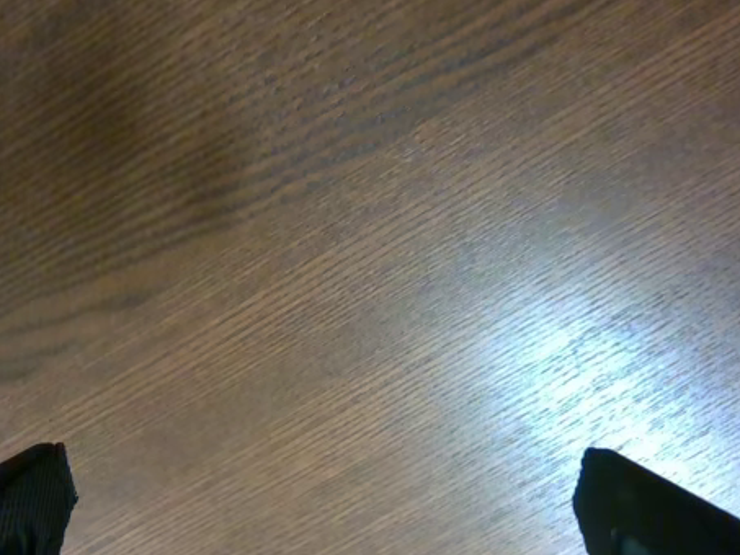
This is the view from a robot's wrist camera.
The distance between the lens and point (281, 28) is 172 mm.
The image puts point (28, 154) at a depth of 168 mm.
The image puts point (218, 168) at a depth of 178 mm.
